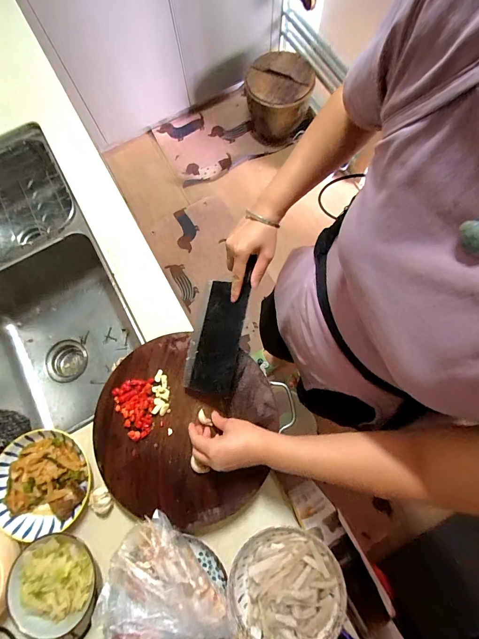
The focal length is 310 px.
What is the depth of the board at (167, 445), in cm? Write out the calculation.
Endpoints: (186, 332), (186, 532)
True size: about 35.1 cm
Size in the image = 532 - 332 = 200 px
Distance from the camera = focal length * true size / size in the image = 310 * 35.1 / 200 = 54.4 cm
